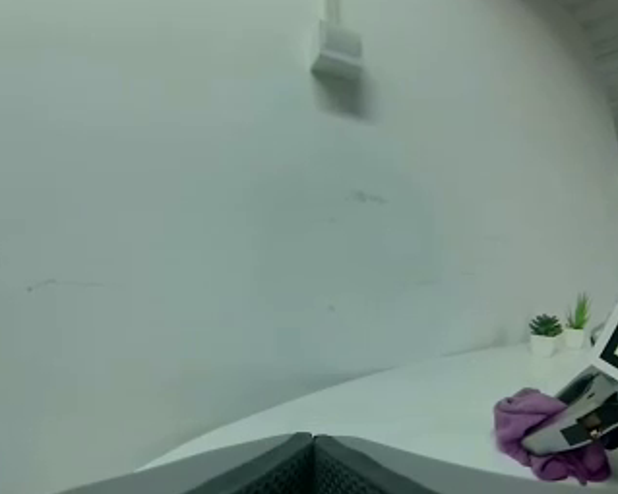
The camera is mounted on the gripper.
The cloth at 516,419 is at a depth of 0.22 m.
The camera is separated from the spot at pixel 440,165 by 0.60 m.
The Euclidean distance from the spot at pixel 438,308 to the spot at pixel 134,276 measures 0.55 m.
The z-distance from the camera to the spot at pixel 359,382 is 0.45 m.
